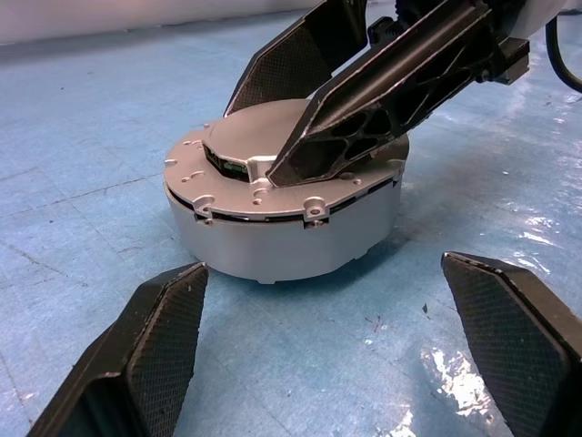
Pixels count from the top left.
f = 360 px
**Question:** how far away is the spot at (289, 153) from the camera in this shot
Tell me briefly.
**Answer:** It's 10.4 centimeters away.

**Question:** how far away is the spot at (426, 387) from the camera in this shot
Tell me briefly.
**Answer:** It's 10.5 centimeters away.

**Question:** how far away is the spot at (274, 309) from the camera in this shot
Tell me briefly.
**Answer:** It's 12.6 centimeters away.

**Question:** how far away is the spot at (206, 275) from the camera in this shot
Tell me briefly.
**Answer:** It's 10.5 centimeters away.

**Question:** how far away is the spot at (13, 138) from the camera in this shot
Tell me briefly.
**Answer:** It's 23.1 centimeters away.

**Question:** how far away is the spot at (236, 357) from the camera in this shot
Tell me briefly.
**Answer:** It's 11.1 centimeters away.

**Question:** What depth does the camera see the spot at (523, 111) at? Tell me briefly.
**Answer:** Maybe 27.3 centimeters.

